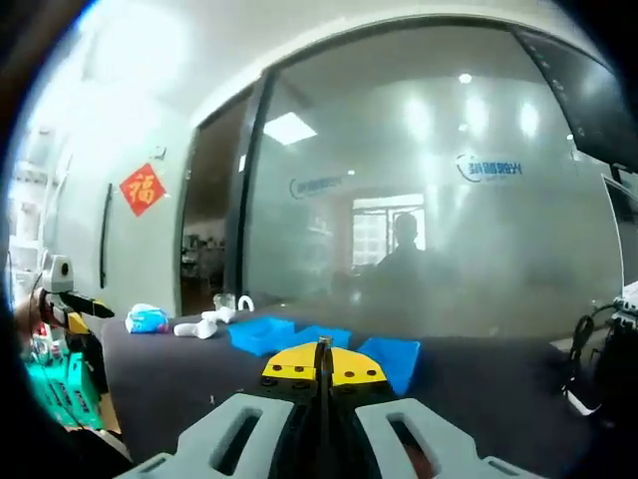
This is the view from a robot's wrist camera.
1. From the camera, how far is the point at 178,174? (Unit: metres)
About 1.419 meters
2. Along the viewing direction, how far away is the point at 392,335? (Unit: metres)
About 0.618 meters
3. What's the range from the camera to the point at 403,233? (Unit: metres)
About 0.647 meters
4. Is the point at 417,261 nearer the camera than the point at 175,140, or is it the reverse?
The point at 417,261
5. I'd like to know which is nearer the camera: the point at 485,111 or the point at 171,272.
The point at 485,111
